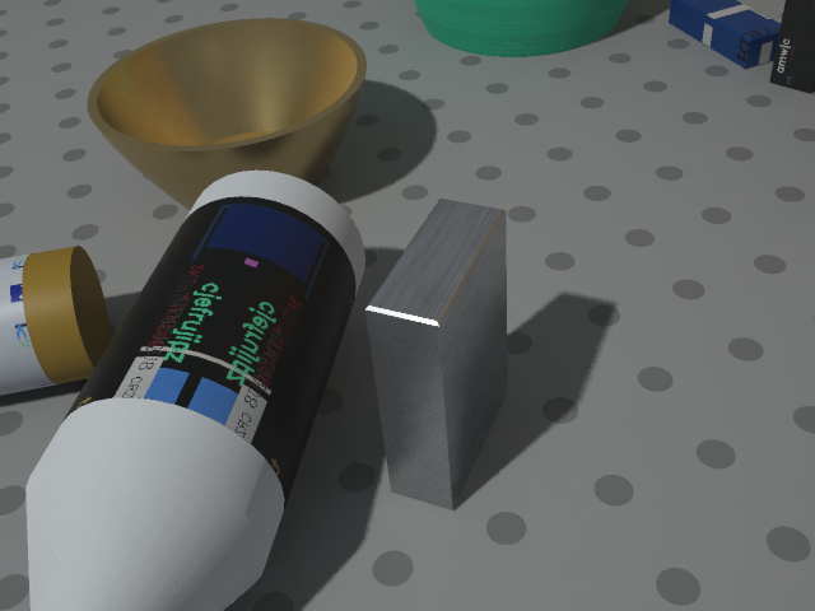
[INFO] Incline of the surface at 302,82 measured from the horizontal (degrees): 63
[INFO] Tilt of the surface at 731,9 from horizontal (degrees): 0
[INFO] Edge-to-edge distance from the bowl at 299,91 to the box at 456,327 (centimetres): 10
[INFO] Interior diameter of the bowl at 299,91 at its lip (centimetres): 11
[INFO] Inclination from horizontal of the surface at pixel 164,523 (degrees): 44
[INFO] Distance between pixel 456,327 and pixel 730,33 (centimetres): 30
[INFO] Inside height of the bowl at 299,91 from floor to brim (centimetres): 4
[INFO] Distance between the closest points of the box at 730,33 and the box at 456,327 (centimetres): 25
